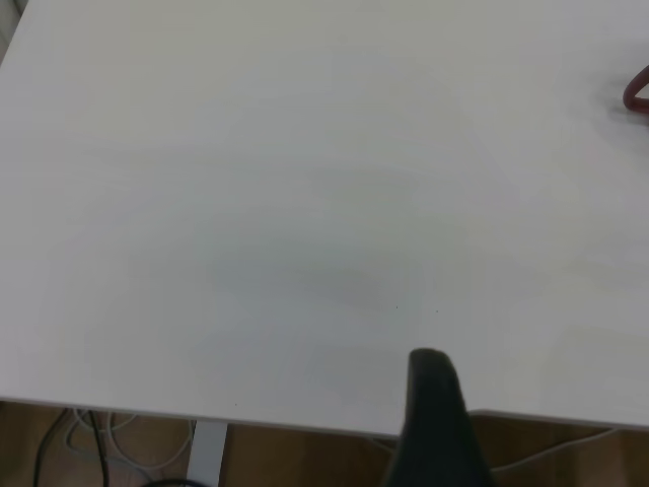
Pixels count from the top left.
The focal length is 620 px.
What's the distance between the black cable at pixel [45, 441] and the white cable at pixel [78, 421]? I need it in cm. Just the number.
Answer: 9.0
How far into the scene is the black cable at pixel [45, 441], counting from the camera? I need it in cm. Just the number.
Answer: 156.5
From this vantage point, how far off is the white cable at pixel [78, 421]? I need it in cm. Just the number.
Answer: 158.6
